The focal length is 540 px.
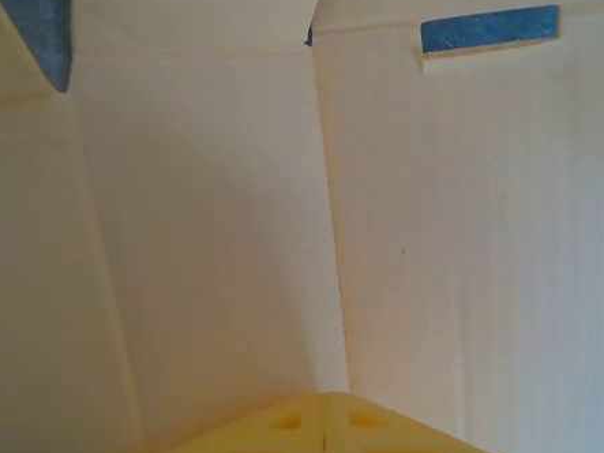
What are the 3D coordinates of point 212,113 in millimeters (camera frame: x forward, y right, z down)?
(77, -13, -16)

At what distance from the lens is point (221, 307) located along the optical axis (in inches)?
3.22

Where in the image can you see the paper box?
[499, 234]

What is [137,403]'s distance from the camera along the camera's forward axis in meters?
0.076

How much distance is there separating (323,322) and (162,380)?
0.029m

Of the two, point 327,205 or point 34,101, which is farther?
point 327,205

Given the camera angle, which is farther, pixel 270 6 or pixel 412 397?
pixel 412 397

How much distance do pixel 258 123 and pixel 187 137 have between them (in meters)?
0.012

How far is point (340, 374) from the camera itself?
97mm

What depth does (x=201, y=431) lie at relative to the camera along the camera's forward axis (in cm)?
8.3

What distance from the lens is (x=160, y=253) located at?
7.5 cm

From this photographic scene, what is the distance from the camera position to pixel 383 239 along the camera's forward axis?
0.095 meters

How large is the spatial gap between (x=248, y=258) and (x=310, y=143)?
0.021 meters

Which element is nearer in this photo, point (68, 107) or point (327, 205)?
point (68, 107)

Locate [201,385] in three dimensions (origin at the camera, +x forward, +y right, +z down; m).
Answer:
(0.082, -0.015, 0.024)

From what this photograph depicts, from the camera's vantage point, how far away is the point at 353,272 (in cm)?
9.5

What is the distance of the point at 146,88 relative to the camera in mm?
72
